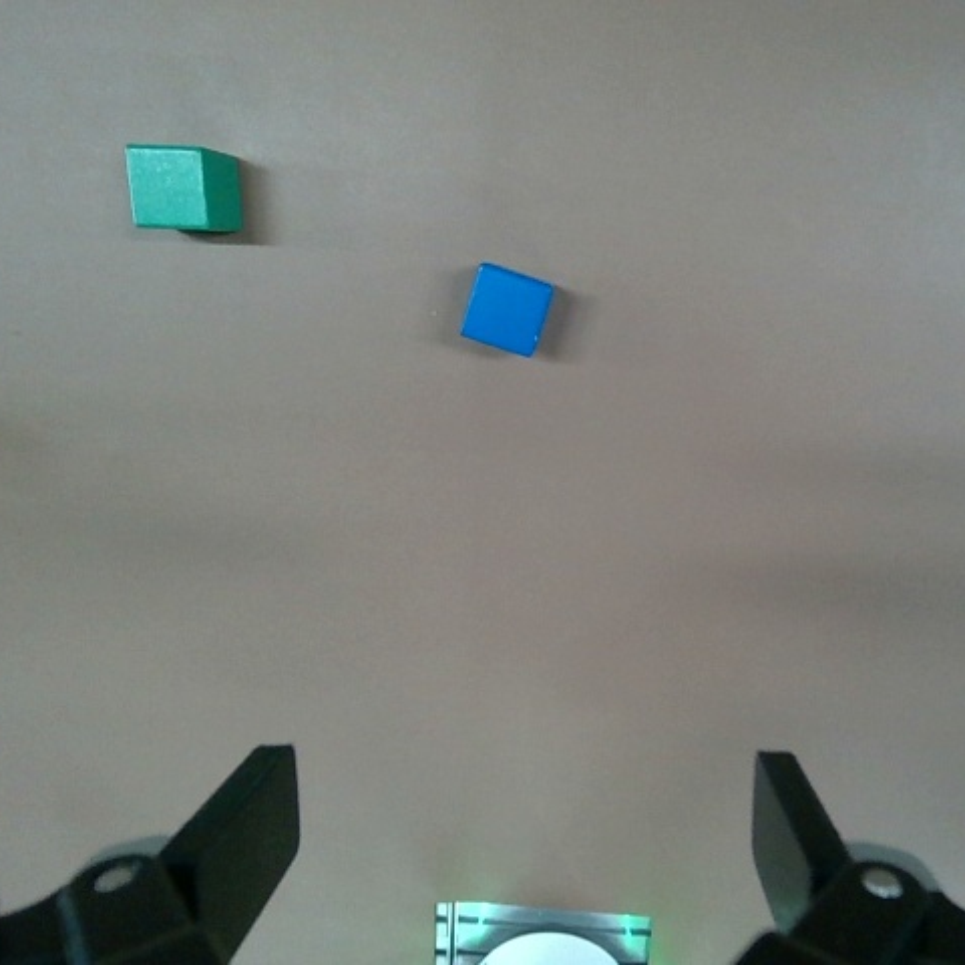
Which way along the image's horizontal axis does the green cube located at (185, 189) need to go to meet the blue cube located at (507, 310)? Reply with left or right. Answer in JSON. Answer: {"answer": "right"}
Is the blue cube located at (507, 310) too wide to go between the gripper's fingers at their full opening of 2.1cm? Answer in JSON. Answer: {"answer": true}
